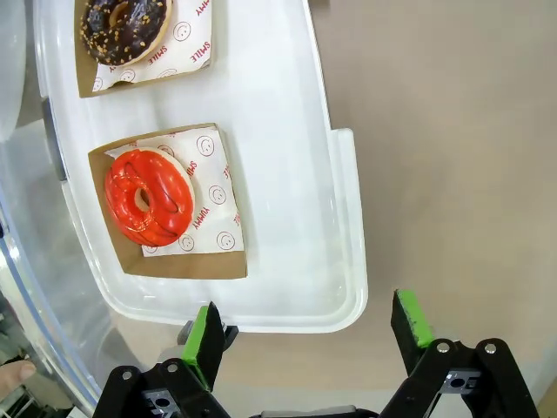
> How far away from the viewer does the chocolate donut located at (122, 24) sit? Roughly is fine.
About 20 cm from the camera.
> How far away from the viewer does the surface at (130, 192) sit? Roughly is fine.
About 25 cm from the camera.
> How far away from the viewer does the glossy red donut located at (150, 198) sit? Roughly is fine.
About 25 cm from the camera.
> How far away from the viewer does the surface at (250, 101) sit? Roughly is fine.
About 23 cm from the camera.
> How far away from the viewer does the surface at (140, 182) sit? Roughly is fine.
About 25 cm from the camera.
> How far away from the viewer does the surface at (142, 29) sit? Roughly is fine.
About 21 cm from the camera.
